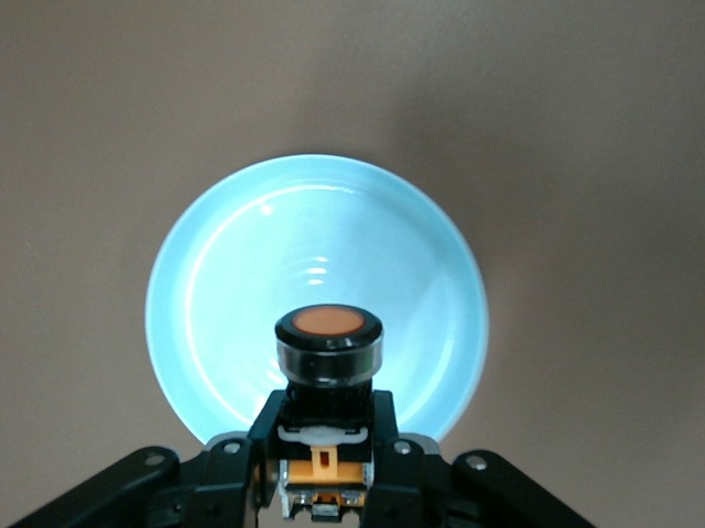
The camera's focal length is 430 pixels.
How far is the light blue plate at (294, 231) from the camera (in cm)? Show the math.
Physical span: about 18.4 cm
Edges: (146, 300), (483, 295)
Span in the image = sqrt((483 - 146)^2 + (300 - 295)^2) = 337 px
Distance = focal length * physical span / span in the image = 430 * 18.4 / 337 = 23.5 cm
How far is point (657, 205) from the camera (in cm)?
24.1
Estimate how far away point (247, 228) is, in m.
0.238
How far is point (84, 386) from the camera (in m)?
0.259
